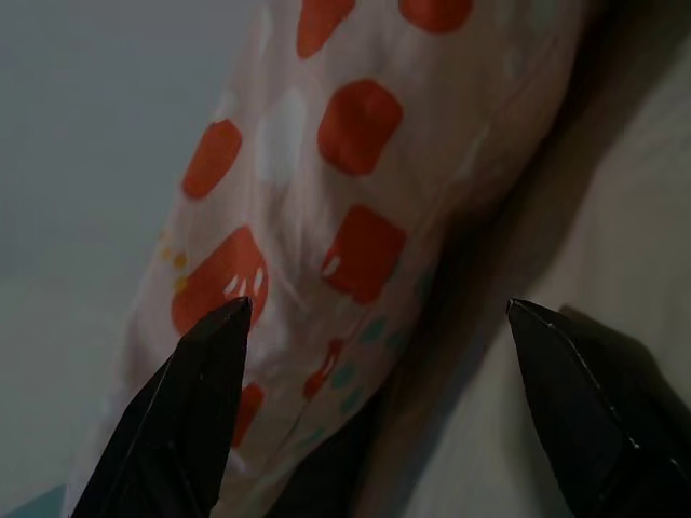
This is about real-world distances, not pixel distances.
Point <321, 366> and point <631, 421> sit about 4.2 inches from each other.
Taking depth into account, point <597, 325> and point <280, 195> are 3.6 inches apart.
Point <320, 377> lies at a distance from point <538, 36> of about 5.2 inches.
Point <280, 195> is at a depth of 5.1 inches.
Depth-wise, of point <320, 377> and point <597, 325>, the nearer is point <597, 325>.
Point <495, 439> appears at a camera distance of 5.3 inches.
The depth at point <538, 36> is 4.8 inches.
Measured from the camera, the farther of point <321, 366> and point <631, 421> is point <321, 366>.
